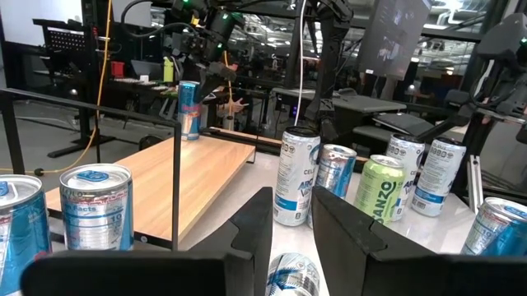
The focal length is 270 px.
Is it true that advancing the gripper 5 inches would make its fingertips undershoot the green can at pixel (383, 171)? Write 1 for yes and 0 for no.
Answer:
1
In this photo, is the gripper on the right or the left side of the silver can at pixel (300, 139)?
Answer:
left
Is the silver-topped can at pixel (293, 278) located at a straight-line distance greater than 10 inches from the gripper's fingertips? Write 1 for yes and 0 for no.
Answer:
0
quick one: does the green can at pixel (383, 171) have to move left or right to line up with the gripper?
Answer:
left
